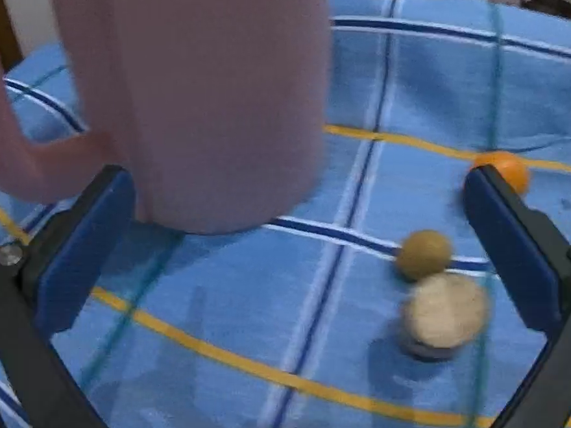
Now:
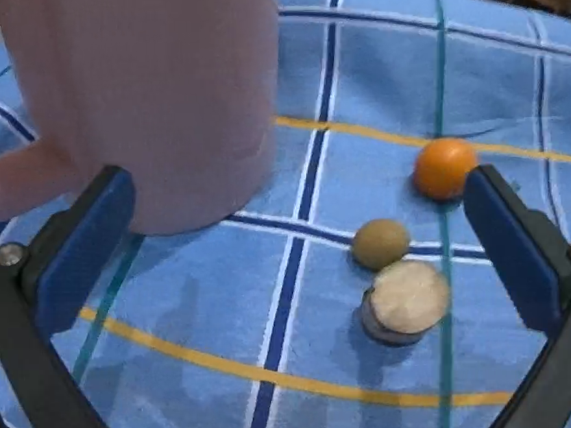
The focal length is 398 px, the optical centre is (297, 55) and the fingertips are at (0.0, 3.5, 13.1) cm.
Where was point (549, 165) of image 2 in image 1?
out of view
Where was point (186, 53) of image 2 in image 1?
[235, 55]
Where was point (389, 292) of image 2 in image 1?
[423, 304]
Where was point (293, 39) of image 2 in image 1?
[349, 49]
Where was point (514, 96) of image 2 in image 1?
[569, 111]
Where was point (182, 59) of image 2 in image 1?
[230, 61]
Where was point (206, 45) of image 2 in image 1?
[255, 48]
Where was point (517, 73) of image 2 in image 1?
out of view
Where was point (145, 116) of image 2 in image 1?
[192, 115]
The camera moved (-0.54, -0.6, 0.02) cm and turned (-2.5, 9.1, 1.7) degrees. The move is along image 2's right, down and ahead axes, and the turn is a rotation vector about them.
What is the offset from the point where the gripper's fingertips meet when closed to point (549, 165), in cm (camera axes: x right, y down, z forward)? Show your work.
In image 1: out of view, so can't triangulate
Depth ≈ 21.9 cm
Right of the camera ≈ 16.8 cm
Down from the camera ≈ 7.3 cm
From the fingertips = (right, down, depth) − fingertips = (16.8, 7.3, 21.9) − (0.0, 3.5, 13.1) = (16.8, 3.8, 8.8) cm
Between the fingers? no
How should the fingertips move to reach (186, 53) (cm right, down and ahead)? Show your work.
In image 1: (235, 55)
Lens distortion: too large to triangulate
Depth ≈ 13.7 cm
Right of the camera = (x − centre x) × depth ÷ focal length = (186 − 297) × 13.7 ÷ 398 = -3.8 cm
Down from the camera = (y − centre y) × depth ÷ focal length = (53 − 55) × 13.7 ÷ 398 = -0.1 cm
From the fingertips = (right, down, depth) − fingertips = (-3.8, -0.1, 13.7) − (0.0, 3.5, 13.1) = (-3.8, -3.6, 0.6) cm
Between the fingers? no
